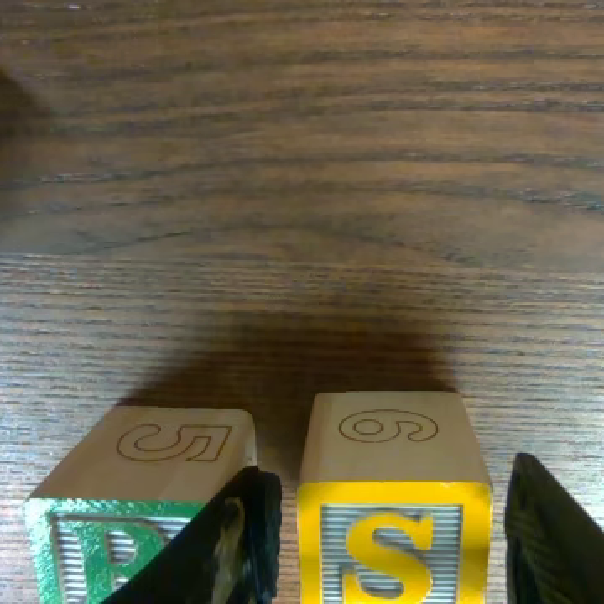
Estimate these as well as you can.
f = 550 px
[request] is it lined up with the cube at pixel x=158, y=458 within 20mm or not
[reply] No
